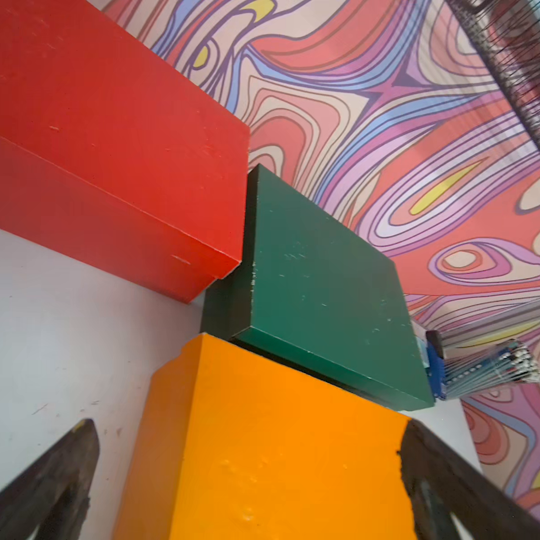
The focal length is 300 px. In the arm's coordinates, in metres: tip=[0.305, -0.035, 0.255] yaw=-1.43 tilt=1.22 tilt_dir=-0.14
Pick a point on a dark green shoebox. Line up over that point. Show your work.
Dark green shoebox: pixel (310, 302)
Where the gripper would land: (110, 472)
Gap right in the picture ≈ 0.190 m
Gap up in the picture ≈ 0.171 m
Picture right, in the arm's axes = (cos(yaw), sin(yaw)) = (cos(-1.43), sin(-1.43)) = (0.140, -0.990)
Picture up, in the arm's axes = (-sin(yaw), cos(yaw)) = (0.990, 0.140)
Move = gap right * picture right + gap up * picture up = 0.190 * (0.140, -0.990) + 0.171 * (0.990, 0.140) = (0.196, -0.164) m
Goal = tip + move = (0.305, -0.035) + (0.196, -0.164) = (0.501, -0.199) m
Distance to move = sqrt(0.196^2 + (-0.164)^2) = 0.256 m
Lined up before the move (within 0.02 m)? 0.256 >= 0.02, so no
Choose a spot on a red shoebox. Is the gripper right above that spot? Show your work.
Red shoebox: pixel (6, 107)
Where the gripper would land: (110, 472)
Gap right in the picture ≈ -0.140 m
Gap up in the picture ≈ 0.217 m
Picture right, in the arm's axes = (cos(yaw), sin(yaw)) = (cos(-1.43), sin(-1.43)) = (0.140, -0.990)
Picture up, in the arm's axes = (-sin(yaw), cos(yaw)) = (0.990, 0.140)
Move = gap right * picture right + gap up * picture up = -0.140 * (0.140, -0.990) + 0.217 * (0.990, 0.140) = (0.195, 0.169) m
Goal = tip + move = (0.305, -0.035) + (0.195, 0.169) = (0.500, 0.134) m
Distance to move = sqrt(0.195^2 + 0.169^2) = 0.258 m
Lined up (within 0.02 m)? 0.258 >= 0.02, so no
